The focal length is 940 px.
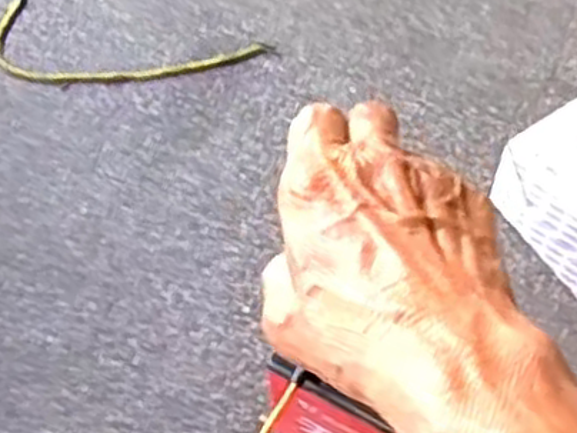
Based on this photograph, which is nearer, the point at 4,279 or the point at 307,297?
the point at 307,297

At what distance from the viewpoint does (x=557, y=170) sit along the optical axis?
69.7 centimetres

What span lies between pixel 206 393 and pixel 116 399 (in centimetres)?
7.1

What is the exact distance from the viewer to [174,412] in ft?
2.348

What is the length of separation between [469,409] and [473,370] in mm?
12

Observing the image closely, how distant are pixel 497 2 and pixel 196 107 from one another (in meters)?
0.303

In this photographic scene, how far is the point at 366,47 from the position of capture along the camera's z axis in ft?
2.865

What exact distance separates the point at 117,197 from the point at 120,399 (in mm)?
179

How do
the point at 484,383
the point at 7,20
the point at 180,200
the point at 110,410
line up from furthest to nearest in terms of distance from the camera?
the point at 7,20
the point at 180,200
the point at 110,410
the point at 484,383

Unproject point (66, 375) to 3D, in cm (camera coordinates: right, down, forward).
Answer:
(-17.5, 12.5, 73.6)

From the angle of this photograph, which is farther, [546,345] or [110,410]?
[110,410]

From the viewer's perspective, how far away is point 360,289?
0.289 metres

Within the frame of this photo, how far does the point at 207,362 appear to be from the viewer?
2.403 feet

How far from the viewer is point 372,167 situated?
31.5cm

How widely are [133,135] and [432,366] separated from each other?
0.608 metres

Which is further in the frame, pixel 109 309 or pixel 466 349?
pixel 109 309

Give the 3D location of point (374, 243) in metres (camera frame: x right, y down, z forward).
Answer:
(0.027, 0.009, 0.295)

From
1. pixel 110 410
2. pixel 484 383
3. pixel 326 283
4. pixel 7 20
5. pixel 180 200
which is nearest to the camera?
pixel 484 383

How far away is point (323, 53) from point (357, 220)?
0.586m

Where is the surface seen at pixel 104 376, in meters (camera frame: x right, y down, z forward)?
(-0.144, 0.126, 0.733)

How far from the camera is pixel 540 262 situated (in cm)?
76.0

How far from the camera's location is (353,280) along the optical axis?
0.292m

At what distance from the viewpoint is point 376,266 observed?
291 millimetres
